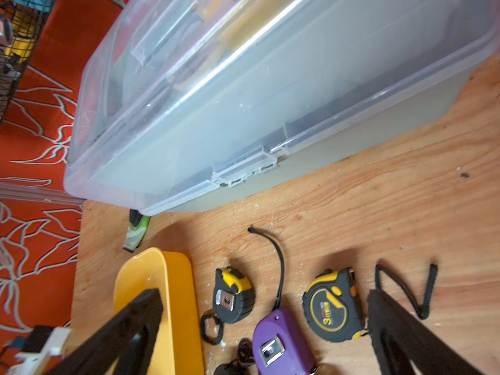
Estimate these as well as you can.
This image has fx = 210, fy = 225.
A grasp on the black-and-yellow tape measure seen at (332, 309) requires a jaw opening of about 6.2 cm.
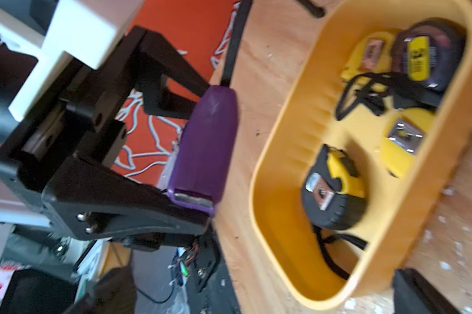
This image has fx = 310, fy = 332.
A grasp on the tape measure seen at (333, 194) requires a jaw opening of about 6.1 cm.
